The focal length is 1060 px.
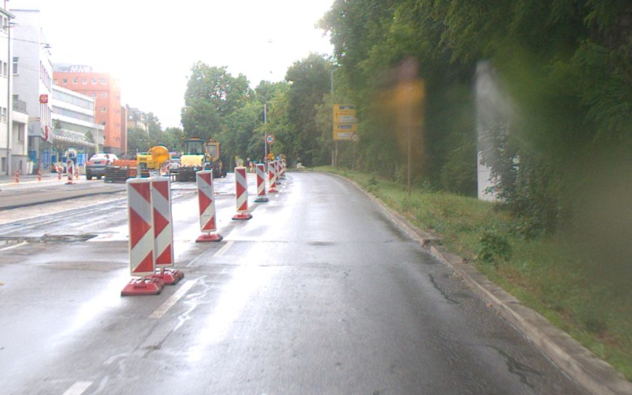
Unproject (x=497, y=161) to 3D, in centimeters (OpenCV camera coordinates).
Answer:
(568, -108, 3309)

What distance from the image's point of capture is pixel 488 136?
32.7m

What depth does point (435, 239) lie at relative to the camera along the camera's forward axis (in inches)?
709

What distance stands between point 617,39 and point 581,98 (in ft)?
8.30

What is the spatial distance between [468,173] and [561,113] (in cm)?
2775

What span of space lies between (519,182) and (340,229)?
732 centimetres

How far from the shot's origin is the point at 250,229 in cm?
2194

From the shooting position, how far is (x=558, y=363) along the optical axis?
8.17 m

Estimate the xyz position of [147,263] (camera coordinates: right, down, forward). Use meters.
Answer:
(-1.96, 0.73, 12.45)

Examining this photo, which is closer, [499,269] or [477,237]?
[499,269]

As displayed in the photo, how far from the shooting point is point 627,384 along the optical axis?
687 cm

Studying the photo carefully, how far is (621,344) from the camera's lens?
823 centimetres

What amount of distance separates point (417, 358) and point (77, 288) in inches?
221

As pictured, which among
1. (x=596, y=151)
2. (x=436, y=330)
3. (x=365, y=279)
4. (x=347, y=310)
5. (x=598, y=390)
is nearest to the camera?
(x=598, y=390)

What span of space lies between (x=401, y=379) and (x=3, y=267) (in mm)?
8850

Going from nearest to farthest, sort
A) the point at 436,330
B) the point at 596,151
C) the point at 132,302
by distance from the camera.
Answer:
the point at 436,330 → the point at 132,302 → the point at 596,151

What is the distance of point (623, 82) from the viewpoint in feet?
48.1

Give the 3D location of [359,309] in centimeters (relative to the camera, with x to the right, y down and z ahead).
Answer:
(45, 110, 1098)

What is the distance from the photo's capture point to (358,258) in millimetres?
16175

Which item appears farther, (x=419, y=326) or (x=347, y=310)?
(x=347, y=310)

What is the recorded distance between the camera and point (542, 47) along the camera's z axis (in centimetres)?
2093

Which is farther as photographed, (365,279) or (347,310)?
(365,279)

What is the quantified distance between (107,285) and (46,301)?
51.9 inches
